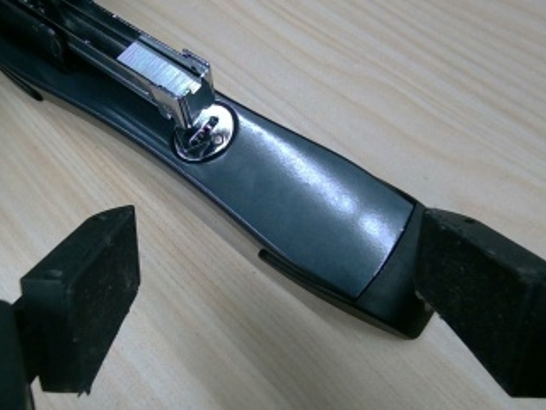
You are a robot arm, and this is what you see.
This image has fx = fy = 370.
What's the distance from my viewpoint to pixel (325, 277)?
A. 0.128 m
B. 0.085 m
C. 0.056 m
A.
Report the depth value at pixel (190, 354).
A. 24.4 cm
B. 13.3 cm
B.
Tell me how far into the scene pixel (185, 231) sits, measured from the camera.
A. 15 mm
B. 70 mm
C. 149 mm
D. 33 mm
C.
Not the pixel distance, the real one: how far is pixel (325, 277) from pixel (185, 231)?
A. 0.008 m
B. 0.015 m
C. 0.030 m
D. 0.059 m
D.
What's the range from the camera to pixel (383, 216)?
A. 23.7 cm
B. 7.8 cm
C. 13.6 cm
C.
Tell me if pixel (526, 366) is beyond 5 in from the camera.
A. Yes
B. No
B.
